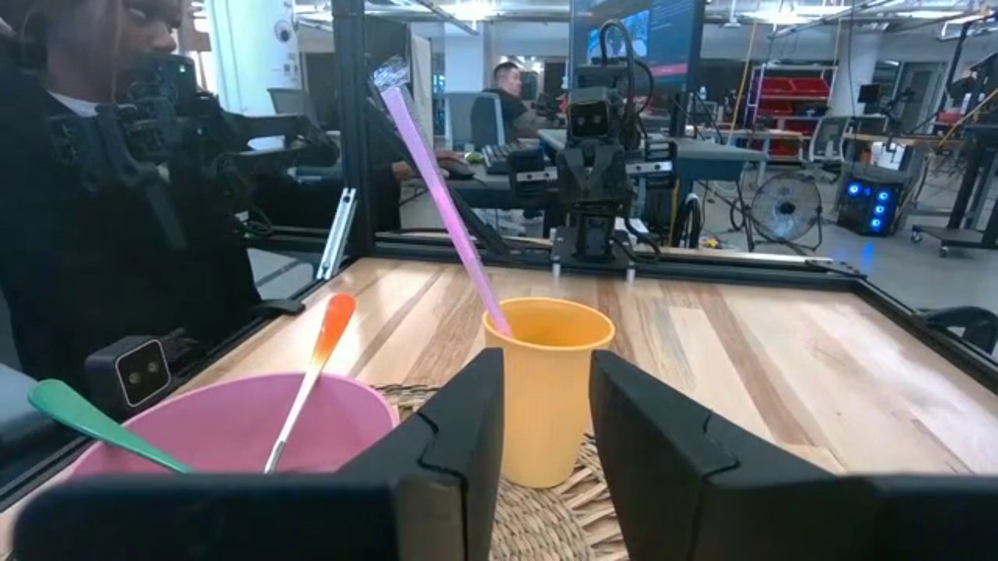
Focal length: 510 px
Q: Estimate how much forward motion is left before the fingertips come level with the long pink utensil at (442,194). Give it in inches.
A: About 4.9 inches.
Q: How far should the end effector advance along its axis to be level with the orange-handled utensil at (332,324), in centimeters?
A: About 19.8 centimeters.
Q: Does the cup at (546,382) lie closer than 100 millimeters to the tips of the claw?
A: No.
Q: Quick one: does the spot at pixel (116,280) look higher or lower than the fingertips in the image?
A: Higher.
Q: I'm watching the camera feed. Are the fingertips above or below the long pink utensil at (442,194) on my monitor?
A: Below.
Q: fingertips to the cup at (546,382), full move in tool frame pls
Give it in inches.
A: 0.5 inches to the right; 3.6 inches down; 5.7 inches forward.
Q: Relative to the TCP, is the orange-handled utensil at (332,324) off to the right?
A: No.
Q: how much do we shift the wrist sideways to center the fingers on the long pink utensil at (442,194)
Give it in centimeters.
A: 3.7 centimeters to the left.
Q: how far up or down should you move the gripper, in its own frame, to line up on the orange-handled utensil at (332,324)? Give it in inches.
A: 3.2 inches down.
